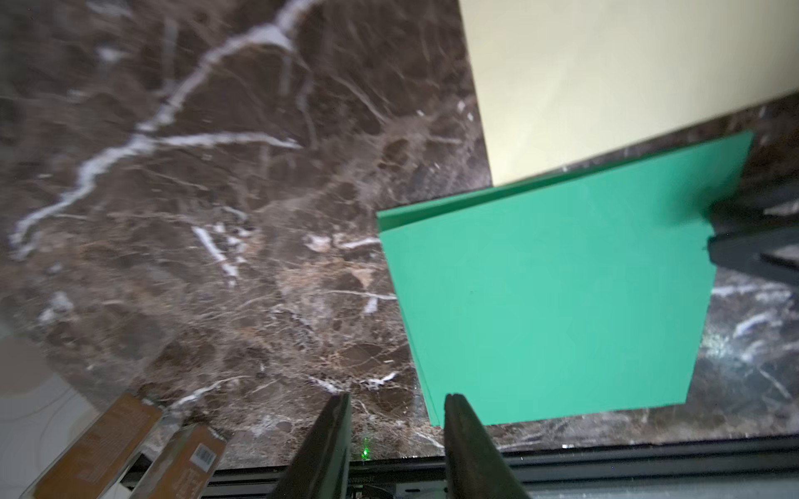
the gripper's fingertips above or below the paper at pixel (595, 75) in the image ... below
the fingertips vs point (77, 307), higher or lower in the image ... lower
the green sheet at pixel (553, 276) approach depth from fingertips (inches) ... 3.4
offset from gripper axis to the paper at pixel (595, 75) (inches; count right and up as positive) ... (3.6, 3.8)
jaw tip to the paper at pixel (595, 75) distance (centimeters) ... 15.8
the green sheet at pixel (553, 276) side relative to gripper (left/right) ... right
